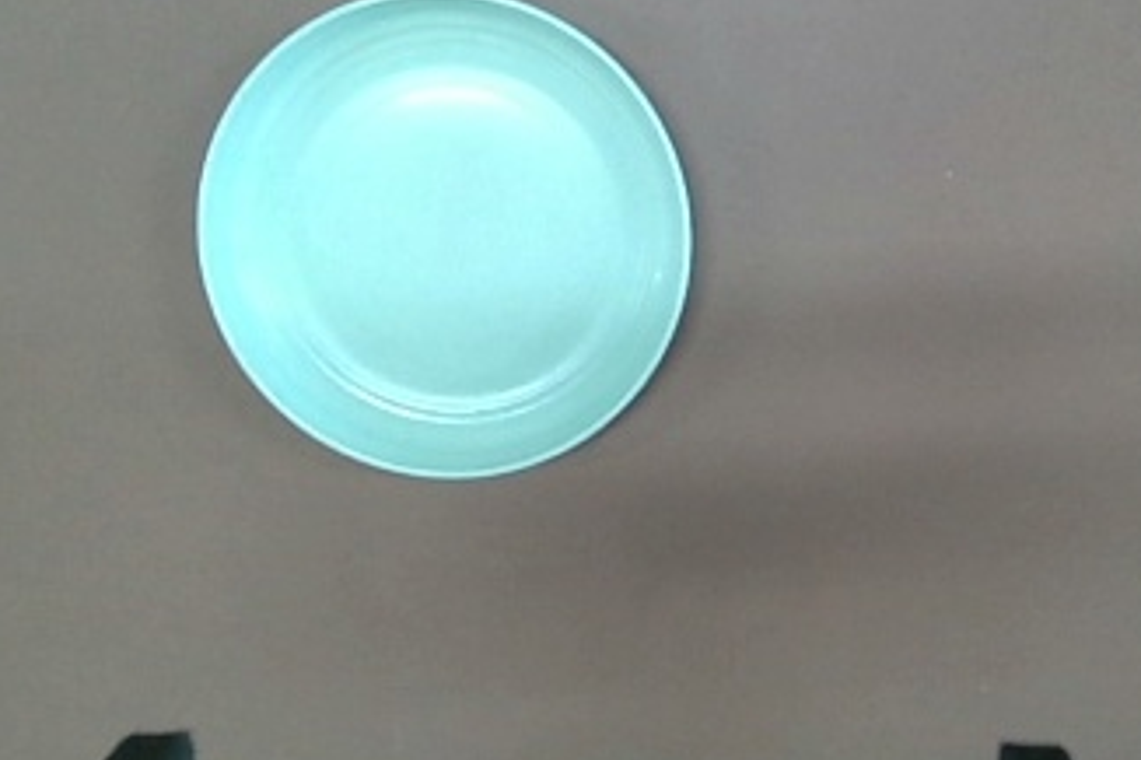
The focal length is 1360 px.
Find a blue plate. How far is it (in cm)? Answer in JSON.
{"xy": [446, 201], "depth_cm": 56.0}
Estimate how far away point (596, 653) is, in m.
0.596
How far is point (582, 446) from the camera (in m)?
0.579
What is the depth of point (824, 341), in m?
0.569
